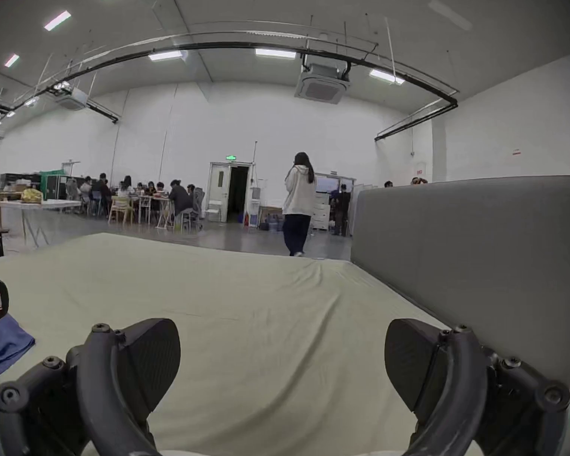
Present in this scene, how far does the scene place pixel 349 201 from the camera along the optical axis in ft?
24.58

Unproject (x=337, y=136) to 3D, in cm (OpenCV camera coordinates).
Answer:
(194.8, -333.7, 718.5)

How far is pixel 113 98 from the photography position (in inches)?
236.35

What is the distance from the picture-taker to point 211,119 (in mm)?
6695

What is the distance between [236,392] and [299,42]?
6384 mm

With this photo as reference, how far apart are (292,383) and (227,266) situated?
31.50 inches

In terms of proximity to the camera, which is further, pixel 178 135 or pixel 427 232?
pixel 178 135

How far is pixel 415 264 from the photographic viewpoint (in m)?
0.78

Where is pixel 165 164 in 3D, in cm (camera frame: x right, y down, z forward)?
(-433.9, -227.9, 671.9)

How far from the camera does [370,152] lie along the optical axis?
289.92 inches

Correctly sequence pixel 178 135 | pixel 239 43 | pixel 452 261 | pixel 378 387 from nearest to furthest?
pixel 378 387, pixel 452 261, pixel 239 43, pixel 178 135

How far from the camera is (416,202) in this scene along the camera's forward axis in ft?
2.65

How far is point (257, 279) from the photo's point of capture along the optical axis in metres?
0.95

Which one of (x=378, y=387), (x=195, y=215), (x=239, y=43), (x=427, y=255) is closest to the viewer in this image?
(x=378, y=387)

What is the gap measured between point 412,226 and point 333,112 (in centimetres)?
765.3

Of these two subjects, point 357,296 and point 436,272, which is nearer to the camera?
point 436,272

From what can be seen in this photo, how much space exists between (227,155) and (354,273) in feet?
22.44

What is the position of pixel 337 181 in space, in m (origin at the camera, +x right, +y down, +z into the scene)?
(1.907, -1.678, 7.452)

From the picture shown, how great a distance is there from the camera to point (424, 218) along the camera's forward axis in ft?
2.45

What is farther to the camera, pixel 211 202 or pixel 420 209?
pixel 211 202

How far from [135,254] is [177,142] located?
23.681 ft

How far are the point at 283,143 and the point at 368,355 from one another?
738.4 cm

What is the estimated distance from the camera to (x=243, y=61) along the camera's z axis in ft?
17.34
